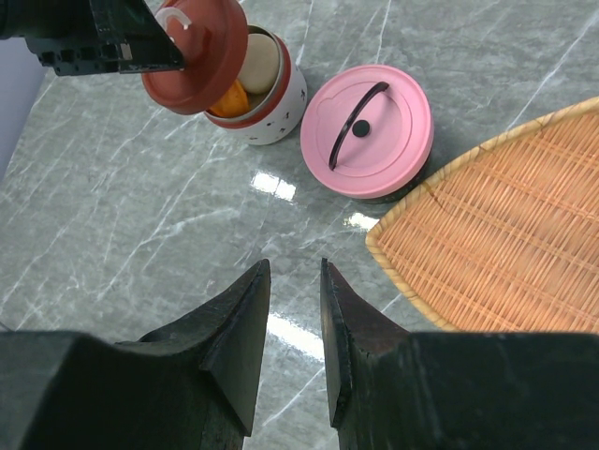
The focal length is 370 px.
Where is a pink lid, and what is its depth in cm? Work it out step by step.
Position in the image: (384, 150)
Edge pixels: (319, 180), (416, 83)
Apparent size = √((416 - 319)² + (180 - 83)²) = 137 px
True size ≈ 11.9 cm
Depth = focal length × true size / apparent size = 370 × 11.9 / 137 = 32.1 cm
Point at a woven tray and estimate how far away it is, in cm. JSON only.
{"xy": [489, 246], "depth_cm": 34.7}
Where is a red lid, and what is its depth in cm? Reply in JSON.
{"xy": [212, 44], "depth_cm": 30.9}
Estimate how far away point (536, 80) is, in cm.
36.1
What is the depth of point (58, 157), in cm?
58.9
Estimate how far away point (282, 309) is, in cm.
41.8
